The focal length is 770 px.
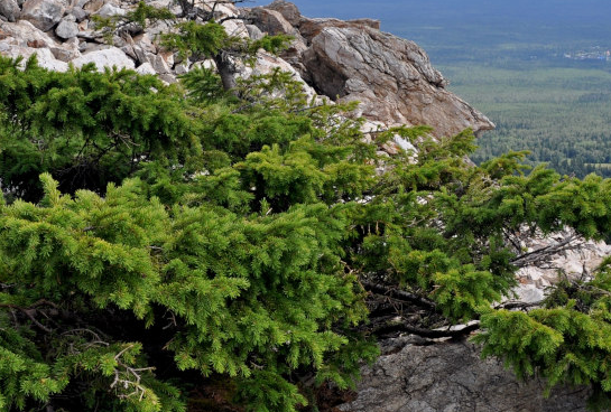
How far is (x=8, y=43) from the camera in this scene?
66.4 ft

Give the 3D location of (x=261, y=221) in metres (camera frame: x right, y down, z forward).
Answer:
(-0.44, 0.15, 7.61)

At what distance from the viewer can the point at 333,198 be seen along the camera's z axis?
9662mm

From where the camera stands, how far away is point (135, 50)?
859 inches

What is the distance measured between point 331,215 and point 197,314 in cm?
222

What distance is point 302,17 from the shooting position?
104ft

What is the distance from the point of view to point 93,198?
6654 mm

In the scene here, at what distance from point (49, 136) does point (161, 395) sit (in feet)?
12.1

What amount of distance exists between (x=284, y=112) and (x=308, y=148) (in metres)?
3.00

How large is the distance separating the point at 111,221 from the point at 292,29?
79.0ft

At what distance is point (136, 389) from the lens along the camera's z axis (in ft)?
21.8

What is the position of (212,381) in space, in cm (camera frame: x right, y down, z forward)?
(-119, 223, 963)

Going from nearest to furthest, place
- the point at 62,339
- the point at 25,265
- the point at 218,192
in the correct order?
the point at 25,265
the point at 62,339
the point at 218,192

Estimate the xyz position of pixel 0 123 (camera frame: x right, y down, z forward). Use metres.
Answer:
(-3.61, -0.98, 8.84)

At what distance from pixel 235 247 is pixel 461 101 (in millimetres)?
25327

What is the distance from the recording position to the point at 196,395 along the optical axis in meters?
9.83

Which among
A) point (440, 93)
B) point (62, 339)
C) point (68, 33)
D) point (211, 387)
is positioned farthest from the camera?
point (440, 93)

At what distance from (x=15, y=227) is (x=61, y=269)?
0.68 metres

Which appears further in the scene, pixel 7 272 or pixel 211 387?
pixel 211 387

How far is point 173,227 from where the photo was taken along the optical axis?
6.94 m

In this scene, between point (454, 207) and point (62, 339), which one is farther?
point (454, 207)

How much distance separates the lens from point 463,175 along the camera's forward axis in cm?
1019

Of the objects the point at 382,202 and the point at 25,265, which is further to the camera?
the point at 382,202
